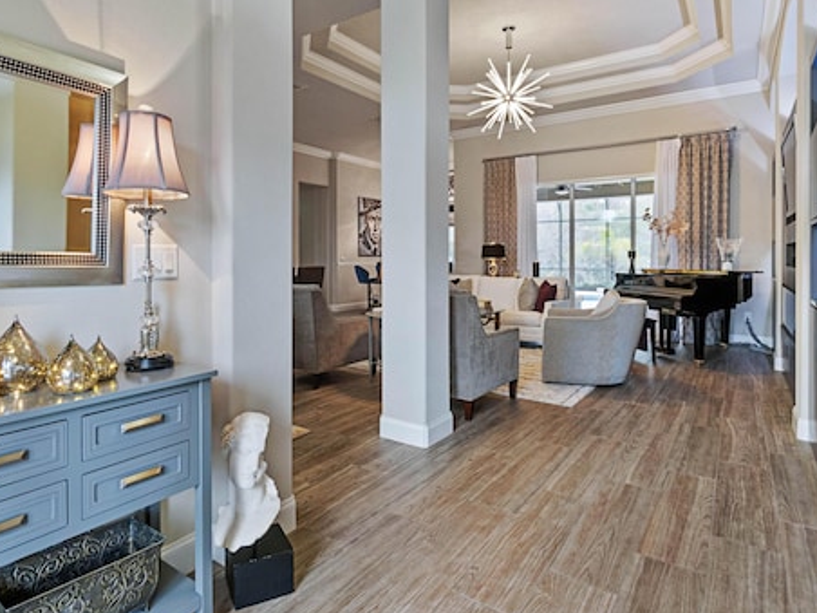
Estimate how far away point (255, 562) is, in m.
1.769
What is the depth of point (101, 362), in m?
1.495
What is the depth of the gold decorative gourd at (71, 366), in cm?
138.7
